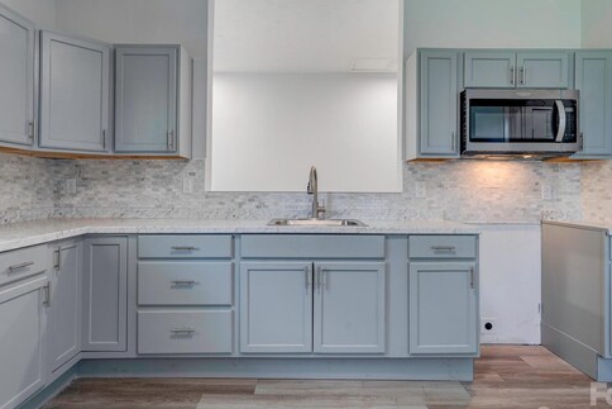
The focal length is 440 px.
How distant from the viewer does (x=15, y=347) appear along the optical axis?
6.62 feet

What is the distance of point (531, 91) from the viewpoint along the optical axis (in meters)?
2.71

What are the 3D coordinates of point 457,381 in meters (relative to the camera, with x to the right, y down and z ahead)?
(0.89, 1.03, 2.60)

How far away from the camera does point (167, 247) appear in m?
2.59

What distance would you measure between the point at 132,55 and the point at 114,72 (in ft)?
0.53

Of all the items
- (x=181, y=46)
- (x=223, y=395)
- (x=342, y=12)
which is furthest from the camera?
(x=342, y=12)

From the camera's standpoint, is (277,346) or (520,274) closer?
(277,346)

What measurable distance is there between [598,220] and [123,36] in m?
3.52

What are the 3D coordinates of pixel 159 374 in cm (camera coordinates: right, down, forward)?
(-87, 101, 269)

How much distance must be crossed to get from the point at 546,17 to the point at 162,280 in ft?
10.5

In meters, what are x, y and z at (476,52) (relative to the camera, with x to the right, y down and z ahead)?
(1.11, -0.99, 2.81)

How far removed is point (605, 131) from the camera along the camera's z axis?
279 cm

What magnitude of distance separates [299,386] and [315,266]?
68 cm

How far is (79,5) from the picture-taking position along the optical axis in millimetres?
3091

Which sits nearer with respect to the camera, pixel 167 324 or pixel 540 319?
pixel 167 324

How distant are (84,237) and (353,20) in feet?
9.79

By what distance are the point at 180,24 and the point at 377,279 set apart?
223 centimetres

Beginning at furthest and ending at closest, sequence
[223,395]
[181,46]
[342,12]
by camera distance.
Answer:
[342,12]
[181,46]
[223,395]

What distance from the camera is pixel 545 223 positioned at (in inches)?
124

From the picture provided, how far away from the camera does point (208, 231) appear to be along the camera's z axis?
257 cm

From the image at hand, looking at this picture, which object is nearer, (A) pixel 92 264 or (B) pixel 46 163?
(A) pixel 92 264

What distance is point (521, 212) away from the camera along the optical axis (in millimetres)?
3191

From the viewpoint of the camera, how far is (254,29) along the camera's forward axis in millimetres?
4343
